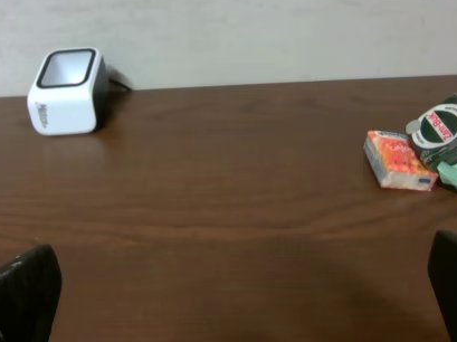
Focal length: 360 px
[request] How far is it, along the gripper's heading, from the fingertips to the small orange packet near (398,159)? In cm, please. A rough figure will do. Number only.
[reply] 25
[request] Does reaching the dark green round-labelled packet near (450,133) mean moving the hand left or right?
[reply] right
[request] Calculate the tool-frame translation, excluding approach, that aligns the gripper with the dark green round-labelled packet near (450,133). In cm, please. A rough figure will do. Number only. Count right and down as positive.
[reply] (20, 7)
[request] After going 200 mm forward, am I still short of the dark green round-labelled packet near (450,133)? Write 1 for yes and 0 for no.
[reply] 1
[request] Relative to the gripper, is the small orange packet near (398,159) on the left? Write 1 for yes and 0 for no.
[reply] 0
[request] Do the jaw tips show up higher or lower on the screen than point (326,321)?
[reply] higher
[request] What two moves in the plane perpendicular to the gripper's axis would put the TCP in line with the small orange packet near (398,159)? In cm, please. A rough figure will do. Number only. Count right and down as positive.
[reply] (16, 10)
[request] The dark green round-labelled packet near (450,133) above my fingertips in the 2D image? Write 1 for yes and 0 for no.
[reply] 1
